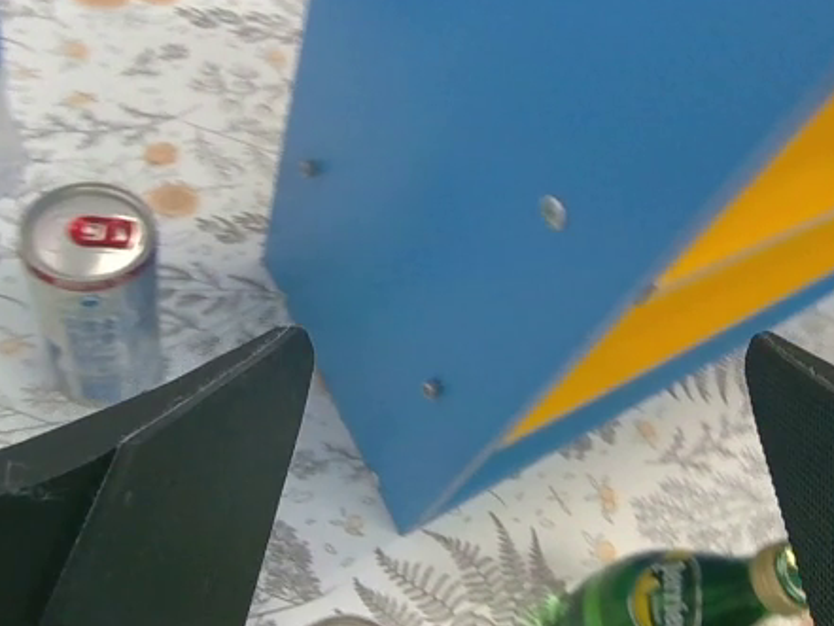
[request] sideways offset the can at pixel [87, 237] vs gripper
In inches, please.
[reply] 7.3 inches left
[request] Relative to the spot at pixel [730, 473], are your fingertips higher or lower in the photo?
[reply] Higher
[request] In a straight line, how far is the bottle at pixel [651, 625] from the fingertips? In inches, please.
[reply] About 9.7 inches
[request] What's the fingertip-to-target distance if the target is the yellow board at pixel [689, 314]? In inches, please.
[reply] About 10.4 inches
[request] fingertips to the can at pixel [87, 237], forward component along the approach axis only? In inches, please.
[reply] About 4.8 inches
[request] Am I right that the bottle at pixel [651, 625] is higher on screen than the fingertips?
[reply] No
